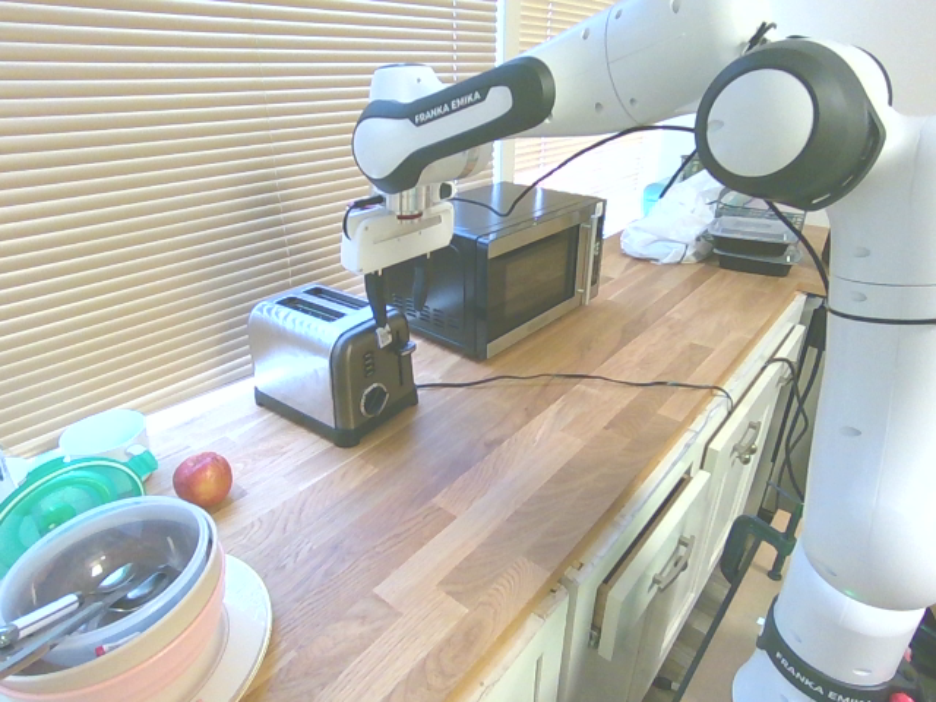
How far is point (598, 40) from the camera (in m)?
0.509
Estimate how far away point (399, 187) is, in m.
0.660
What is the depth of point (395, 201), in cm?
78.3
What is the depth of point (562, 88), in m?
0.531
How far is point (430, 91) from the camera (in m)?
0.710
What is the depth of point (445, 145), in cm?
59.6
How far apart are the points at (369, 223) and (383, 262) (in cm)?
6.6
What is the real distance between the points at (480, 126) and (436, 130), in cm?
5.2
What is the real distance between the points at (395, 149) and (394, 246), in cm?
20.8
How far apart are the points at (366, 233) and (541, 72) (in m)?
0.328
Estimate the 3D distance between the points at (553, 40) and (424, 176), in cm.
20.0
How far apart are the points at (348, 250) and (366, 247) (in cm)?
2.3
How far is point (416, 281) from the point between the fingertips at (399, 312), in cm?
5.5
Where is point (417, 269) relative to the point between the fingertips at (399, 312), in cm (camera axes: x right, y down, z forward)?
2.7, -6.5, 0.0
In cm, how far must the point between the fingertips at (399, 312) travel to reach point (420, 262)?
8.2
